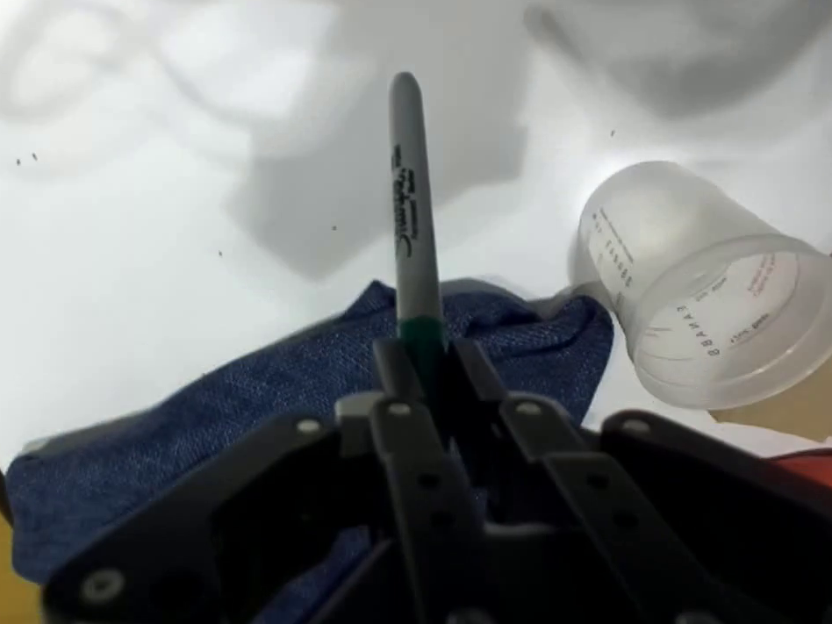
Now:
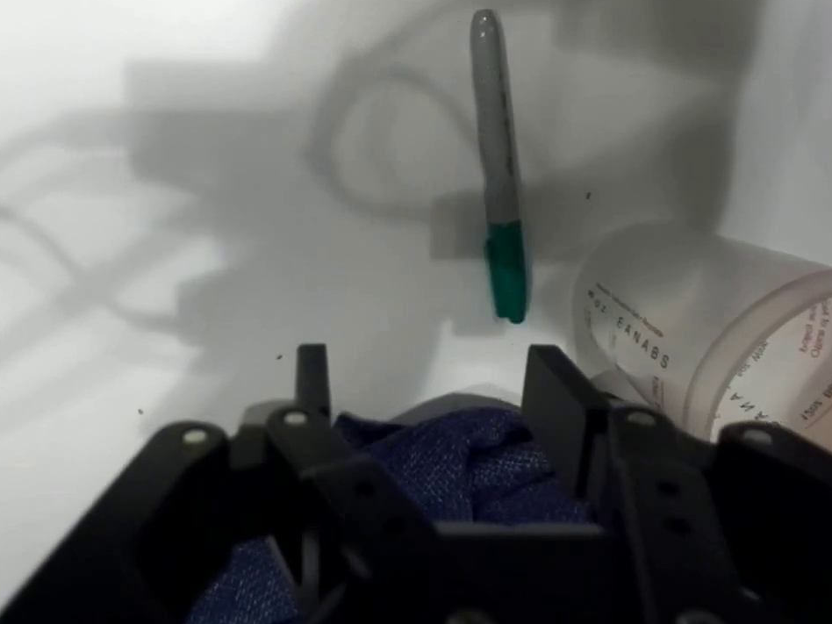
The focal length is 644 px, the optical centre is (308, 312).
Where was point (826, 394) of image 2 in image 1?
[753, 326]
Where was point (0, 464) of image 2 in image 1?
[107, 277]
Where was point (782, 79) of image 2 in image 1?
[809, 54]
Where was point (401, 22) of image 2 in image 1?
out of view
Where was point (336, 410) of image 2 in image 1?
[371, 277]
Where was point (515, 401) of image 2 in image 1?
[517, 292]
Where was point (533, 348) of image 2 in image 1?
moved
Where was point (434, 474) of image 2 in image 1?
hidden
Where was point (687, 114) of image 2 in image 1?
[715, 74]
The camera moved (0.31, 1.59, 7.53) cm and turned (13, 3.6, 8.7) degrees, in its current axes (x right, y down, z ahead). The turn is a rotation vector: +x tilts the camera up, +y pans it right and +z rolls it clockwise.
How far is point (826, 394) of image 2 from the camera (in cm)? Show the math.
Match in image 1: (753, 326)
Lens distortion: small
Corrected for the turn = (753, 326) rotated by (-13, -3.6, -8.7) degrees = (711, 407)
Disparity in x = 711 − 826 = -115 px
Pixels from centre = 711 − 308 = 403 px
Depth = (focal length × move right − pixels from centre × move ahead) / disparity = (644 × 0.31 − 403 × 7.53) / (-115) = (199.64 − 3034.59) / (-115) = -2834.95 / (-115) = 24.7 cm
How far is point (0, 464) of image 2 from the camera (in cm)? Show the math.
Match in image 1: (107, 277)
Lens distortion: small
Corrected for the turn = (107, 277) rotated by (-13, -3.6, -8.7) degrees = (66, 460)
Disparity in x = 66 − 0 = 66 px
Pixels from centre = 66 − 308 = -242 px
Depth = (focal length × move right − pixels from centre × move ahead) / disparity = (644 × 0.31 − (-242) × 7.53) / 66 = (199.64 − (-1822.26)) / 66 = 2021.9 / 66 = 30.6 cm
